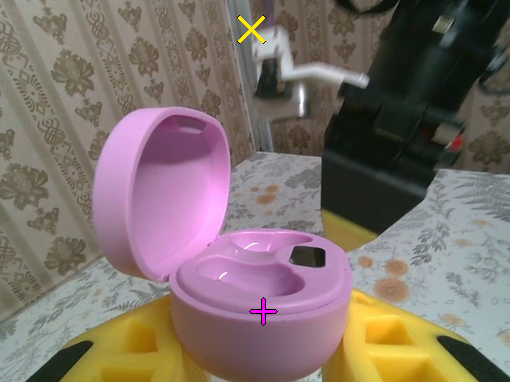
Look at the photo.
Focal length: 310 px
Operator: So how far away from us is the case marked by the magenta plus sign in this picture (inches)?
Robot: 2.0
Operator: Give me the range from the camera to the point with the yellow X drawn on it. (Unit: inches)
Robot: 30.0
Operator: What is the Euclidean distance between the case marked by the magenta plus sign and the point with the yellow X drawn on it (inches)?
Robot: 32.5
